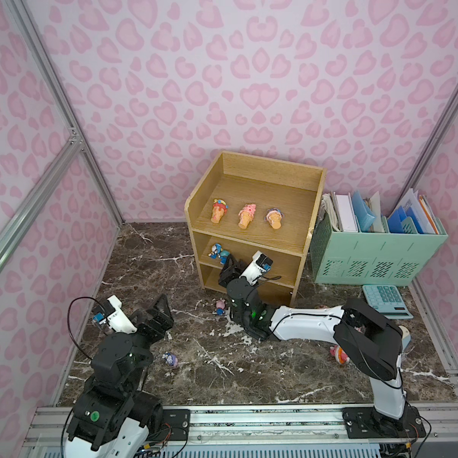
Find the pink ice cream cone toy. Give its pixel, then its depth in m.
(245, 215), 0.757 m
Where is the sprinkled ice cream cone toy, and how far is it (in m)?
(220, 208), 0.772 m
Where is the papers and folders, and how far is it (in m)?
(350, 212), 0.881 m
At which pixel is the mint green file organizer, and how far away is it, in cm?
(339, 257), 90.9 cm
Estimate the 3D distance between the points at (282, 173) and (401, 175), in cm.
57.2
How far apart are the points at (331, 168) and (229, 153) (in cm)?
44.0
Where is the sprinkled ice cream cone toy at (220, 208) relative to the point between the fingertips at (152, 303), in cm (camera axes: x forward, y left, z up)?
6.6, -16.3, 24.5
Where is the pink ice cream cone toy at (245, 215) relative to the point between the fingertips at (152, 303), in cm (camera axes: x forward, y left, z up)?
5.0, -23.1, 22.4
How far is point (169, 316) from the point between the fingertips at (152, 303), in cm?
9.0
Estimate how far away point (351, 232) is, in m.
0.83
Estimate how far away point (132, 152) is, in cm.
103.4
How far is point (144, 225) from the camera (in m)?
1.23
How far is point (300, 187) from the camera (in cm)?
87.0
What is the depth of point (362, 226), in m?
0.90
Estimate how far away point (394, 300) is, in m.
0.96
